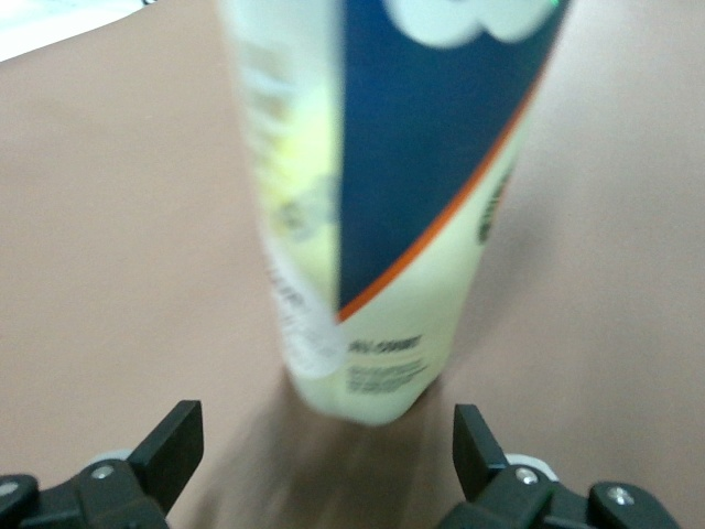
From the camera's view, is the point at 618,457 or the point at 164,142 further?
the point at 164,142

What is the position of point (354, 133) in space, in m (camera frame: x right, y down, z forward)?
(0.000, -0.026, 0.084)

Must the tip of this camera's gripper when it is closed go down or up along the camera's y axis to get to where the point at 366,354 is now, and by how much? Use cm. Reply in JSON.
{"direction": "up", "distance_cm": 3.5}

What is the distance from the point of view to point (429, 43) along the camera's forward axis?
7.1cm

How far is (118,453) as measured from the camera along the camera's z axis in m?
0.170

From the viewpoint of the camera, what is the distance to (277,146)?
9.4cm

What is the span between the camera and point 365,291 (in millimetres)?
115

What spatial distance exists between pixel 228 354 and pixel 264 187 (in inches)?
4.85

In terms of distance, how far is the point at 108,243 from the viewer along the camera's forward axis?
0.849ft

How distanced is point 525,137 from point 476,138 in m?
0.307

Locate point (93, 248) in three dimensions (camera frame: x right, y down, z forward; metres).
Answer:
(-0.158, -0.012, 0.255)

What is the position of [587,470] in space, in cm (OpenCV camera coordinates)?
(9.7, 8.4, 17.7)

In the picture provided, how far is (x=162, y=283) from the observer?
0.238 meters

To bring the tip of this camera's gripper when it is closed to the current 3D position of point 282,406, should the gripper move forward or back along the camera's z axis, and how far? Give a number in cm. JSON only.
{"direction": "forward", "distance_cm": 2.8}

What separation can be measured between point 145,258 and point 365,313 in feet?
0.598

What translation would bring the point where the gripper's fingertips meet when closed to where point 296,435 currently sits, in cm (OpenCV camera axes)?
(-1.5, 1.0, 1.9)

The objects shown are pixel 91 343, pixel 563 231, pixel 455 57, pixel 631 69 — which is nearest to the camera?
pixel 455 57

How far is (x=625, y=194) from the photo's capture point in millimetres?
309

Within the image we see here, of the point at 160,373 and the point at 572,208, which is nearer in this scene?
the point at 160,373

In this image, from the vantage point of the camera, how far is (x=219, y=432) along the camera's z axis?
0.183m

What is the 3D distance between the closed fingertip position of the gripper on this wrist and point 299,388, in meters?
0.034

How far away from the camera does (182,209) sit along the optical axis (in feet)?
0.925

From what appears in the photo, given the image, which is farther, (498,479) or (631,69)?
(631,69)

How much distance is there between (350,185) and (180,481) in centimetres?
10.7

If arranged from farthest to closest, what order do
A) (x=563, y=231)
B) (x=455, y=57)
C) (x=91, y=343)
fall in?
(x=563, y=231) > (x=91, y=343) > (x=455, y=57)

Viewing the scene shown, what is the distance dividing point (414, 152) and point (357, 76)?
0.019m

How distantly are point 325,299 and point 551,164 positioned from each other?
281 mm
